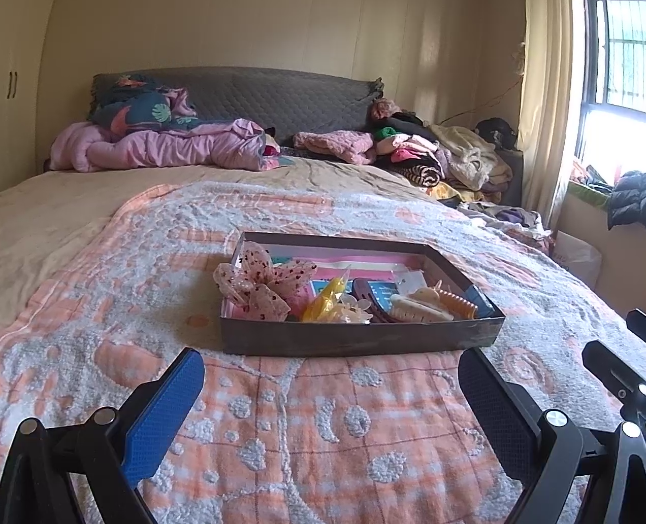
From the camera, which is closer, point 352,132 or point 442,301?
point 442,301

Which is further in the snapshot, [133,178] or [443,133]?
[443,133]

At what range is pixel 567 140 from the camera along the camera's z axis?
1.32 metres

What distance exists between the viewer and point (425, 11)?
76.15 inches

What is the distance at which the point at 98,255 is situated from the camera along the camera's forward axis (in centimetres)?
39.9

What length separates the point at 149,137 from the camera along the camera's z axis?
119.7cm

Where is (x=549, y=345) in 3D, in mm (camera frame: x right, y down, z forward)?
(296, 108, 321)

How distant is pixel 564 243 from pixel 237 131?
182.3 centimetres

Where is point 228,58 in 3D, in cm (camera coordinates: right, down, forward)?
(-70.3, -151.2, 188.6)

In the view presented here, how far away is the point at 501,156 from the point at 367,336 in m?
2.08

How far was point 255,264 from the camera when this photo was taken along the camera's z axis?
0.32 meters

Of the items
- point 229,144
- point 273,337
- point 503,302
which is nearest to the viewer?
point 273,337

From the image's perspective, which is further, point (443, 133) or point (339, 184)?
point (443, 133)

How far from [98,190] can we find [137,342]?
0.83 metres

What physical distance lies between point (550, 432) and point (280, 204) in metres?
0.74

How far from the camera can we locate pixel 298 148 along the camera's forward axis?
75.20 inches

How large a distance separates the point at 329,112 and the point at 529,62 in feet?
4.93

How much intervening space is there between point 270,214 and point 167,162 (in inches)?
34.45

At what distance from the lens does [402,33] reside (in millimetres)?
2011

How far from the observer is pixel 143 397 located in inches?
2.86

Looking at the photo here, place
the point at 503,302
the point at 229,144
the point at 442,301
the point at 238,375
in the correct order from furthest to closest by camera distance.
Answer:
the point at 229,144, the point at 503,302, the point at 442,301, the point at 238,375

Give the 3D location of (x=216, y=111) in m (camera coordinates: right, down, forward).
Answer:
(-0.725, -1.016, 1.857)

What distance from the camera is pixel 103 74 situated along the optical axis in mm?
1566
